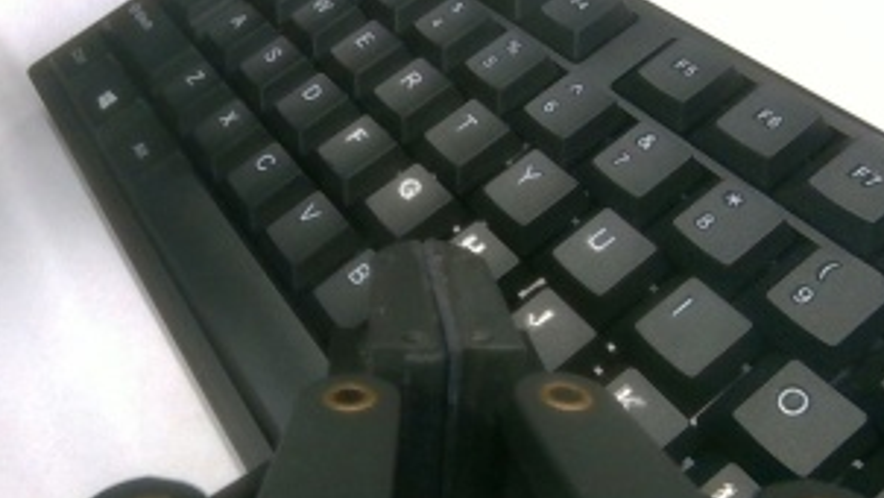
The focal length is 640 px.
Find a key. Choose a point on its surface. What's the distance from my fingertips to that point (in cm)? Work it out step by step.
Where the fingertips would meet: pixel (415, 286), depth ≈ 11.2 cm
Key: pixel (531, 200), depth ≈ 12.1 cm
Ahead = object depth - fingertip depth = 12.1 - 11.2 = 0.9 cm
Right of the fingertips ≈ 2.3 cm
Down from the fingertips ≈ -1.6 cm
Distance = √(ahead² + right² + down²) = √(0.9² + 2.3² + (-1.6)²) = 2.9 cm
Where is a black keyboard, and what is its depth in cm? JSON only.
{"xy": [381, 80], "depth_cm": 15.0}
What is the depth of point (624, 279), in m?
0.109
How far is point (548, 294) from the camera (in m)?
0.111
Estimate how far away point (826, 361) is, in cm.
9.7
